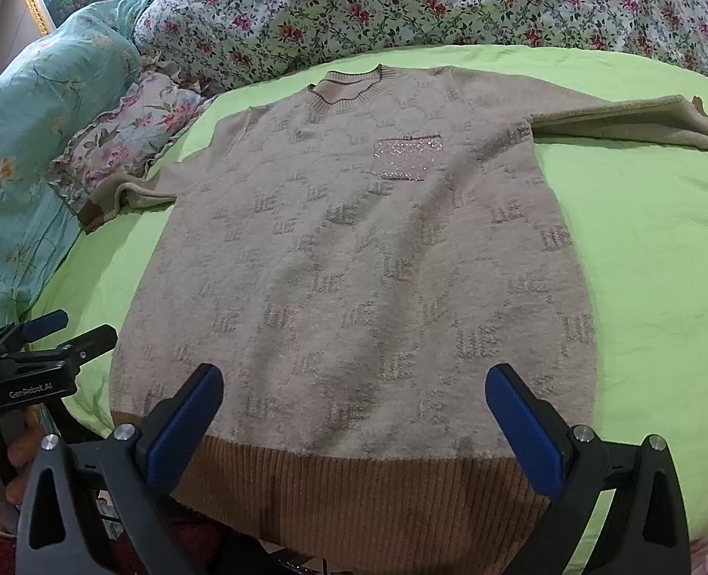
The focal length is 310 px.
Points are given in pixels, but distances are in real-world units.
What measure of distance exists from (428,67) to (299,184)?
31.7cm

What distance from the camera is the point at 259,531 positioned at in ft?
0.479

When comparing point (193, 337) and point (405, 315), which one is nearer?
point (405, 315)

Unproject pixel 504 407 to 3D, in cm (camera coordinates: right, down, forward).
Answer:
(5.3, 4.2, 9.6)

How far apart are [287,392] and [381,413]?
6.7cm

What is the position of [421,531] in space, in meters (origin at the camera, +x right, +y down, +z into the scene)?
(0.034, 0.126, 0.123)

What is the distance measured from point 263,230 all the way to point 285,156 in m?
0.132

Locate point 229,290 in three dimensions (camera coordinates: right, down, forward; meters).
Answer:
(-0.116, 0.003, 0.278)

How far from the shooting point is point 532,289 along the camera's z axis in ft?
0.593

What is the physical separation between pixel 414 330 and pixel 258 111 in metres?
0.477

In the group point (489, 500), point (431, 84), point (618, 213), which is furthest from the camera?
point (431, 84)

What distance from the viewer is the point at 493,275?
201 mm

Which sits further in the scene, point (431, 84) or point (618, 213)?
point (431, 84)

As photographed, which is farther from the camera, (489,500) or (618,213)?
(618,213)

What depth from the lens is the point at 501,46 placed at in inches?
15.76

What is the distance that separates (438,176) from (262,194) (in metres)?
0.201

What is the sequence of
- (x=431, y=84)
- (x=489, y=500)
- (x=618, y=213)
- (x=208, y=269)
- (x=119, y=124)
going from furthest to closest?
(x=119, y=124) → (x=431, y=84) → (x=208, y=269) → (x=618, y=213) → (x=489, y=500)

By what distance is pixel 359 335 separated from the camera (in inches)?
8.40

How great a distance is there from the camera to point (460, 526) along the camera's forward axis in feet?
0.385

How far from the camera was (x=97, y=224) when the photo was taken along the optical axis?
541 millimetres

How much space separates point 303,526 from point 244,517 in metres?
0.042

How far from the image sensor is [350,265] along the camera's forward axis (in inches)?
9.90

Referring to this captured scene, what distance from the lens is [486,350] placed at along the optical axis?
0.173 metres
